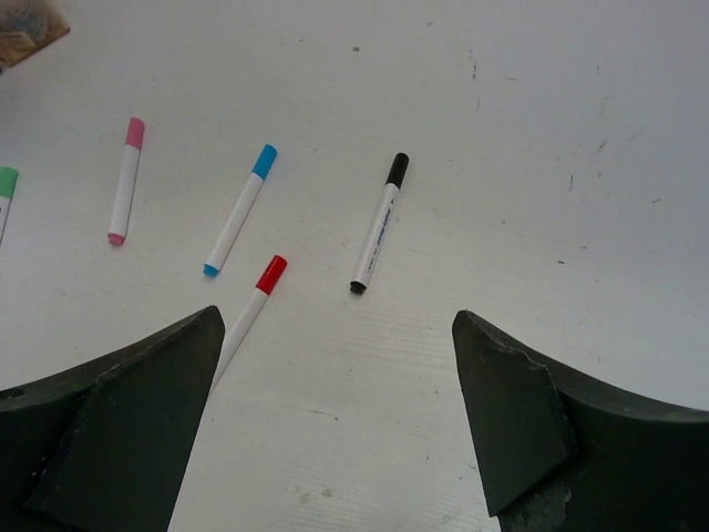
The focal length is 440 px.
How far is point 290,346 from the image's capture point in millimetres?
324

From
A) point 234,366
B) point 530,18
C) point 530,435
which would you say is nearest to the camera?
point 530,435

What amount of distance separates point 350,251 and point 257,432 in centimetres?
15.1

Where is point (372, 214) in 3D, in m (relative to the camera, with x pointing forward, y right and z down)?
(0.352, 0.014, -0.047)

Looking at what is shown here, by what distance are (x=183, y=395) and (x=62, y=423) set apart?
0.049 metres

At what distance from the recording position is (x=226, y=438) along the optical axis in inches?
12.14

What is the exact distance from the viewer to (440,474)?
0.944 ft

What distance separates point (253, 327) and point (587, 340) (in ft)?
0.801

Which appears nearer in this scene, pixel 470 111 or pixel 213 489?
pixel 213 489

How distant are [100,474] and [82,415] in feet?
0.046

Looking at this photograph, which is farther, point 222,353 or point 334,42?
point 334,42

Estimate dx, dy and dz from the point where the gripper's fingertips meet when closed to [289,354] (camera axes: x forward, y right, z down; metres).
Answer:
(0.173, -0.042, 0.044)

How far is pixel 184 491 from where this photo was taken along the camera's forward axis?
30.0cm

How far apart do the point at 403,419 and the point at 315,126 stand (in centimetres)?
25.5

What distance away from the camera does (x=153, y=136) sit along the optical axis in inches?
15.62

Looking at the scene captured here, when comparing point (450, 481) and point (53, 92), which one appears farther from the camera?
point (53, 92)

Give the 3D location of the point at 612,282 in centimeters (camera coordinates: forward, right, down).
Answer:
(31.6, 18.9, 0.7)

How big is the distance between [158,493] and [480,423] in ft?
0.277

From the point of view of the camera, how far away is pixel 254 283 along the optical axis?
0.343 meters

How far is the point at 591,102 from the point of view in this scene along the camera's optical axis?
0.365 metres

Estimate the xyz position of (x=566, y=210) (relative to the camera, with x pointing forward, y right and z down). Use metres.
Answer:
(0.337, 0.165, -0.049)

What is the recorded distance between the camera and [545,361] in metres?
0.098

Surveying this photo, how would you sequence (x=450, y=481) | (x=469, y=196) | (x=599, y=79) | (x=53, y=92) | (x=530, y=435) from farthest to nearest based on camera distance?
1. (x=53, y=92)
2. (x=599, y=79)
3. (x=469, y=196)
4. (x=450, y=481)
5. (x=530, y=435)

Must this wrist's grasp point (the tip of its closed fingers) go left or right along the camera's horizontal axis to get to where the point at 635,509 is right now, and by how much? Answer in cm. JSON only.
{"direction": "right", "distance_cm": 4.5}

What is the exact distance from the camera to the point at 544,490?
8.1cm

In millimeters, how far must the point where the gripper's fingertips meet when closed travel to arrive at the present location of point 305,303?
187

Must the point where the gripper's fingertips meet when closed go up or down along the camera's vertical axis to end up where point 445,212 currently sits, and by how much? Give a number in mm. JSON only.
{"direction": "up", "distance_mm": 65}
